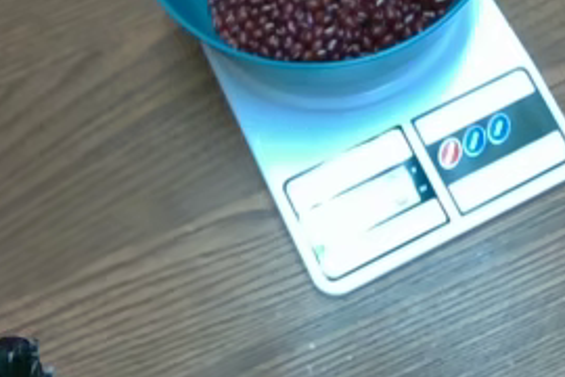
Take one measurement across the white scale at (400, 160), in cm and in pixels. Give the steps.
Real size ≈ 15.2 cm
Edges: (265, 176), (526, 53)
Size in pixels = √((526 − 265)² + (176 − 53)²) = 289 px
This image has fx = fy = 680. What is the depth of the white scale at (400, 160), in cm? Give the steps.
Distance = focal length × real size ÷ size in pixels = 680 × 15.2 ÷ 289 = 35.8 cm
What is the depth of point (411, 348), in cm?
33.7
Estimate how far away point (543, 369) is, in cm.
33.2
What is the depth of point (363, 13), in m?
0.333
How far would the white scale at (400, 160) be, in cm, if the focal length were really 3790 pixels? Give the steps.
Distance = focal length × real size ÷ size in pixels = 3790 × 15.2 ÷ 289 = 199.3 cm
